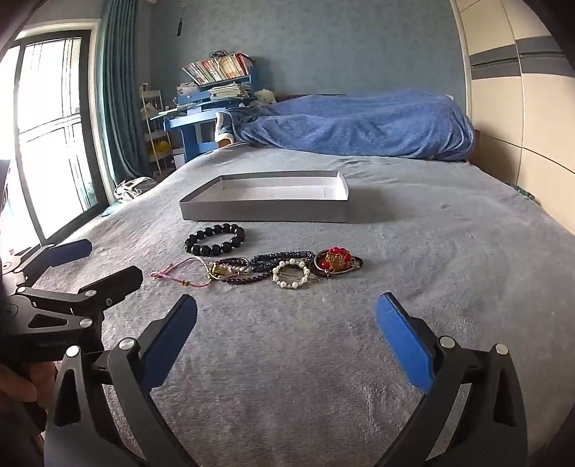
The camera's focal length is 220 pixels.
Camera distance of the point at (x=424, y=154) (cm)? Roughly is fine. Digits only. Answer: 85
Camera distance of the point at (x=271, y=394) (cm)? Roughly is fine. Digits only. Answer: 12
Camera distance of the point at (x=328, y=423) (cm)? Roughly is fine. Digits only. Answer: 10
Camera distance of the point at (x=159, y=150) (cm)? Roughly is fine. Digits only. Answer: 195
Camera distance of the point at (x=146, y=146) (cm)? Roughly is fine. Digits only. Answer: 181
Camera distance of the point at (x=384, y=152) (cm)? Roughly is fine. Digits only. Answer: 93
